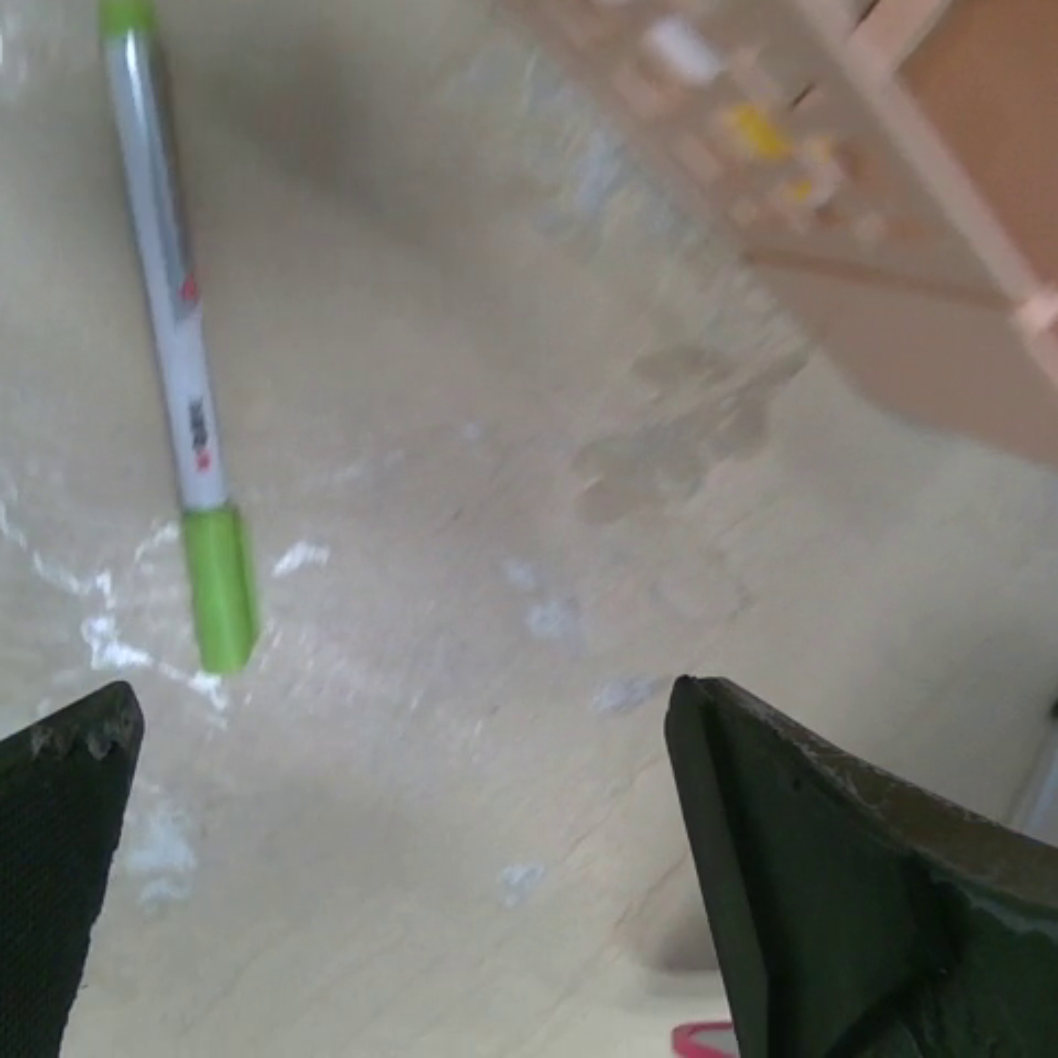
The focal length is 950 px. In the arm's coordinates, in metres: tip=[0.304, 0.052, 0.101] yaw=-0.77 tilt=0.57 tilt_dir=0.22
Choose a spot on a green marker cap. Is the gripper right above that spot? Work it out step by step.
Green marker cap: at (214, 534)
Where the gripper would land: (315, 516)
Error right in the picture ≈ -0.025 m
Error up in the picture ≈ 0.001 m
Picture right, in the arm's axes = (cos(yaw), sin(yaw)) = (cos(-0.77), sin(-0.77)) = (0.718, -0.696)
Picture up, in the arm's axes = (-sin(yaw), cos(yaw)) = (0.696, 0.718)
Move = error right × picture right + error up × picture up = -0.025 × (0.718, -0.696) + 0.001 × (0.696, 0.718) = (-0.017, 0.018) m
New position = tip + move = (0.304, 0.052) + (-0.017, 0.018) = (0.287, 0.070) m
Length of the move = √((-0.017)² + 0.018²) = 0.025 m
Lined up (within 0.02 m)? 0.025 ≥ 0.02, so no
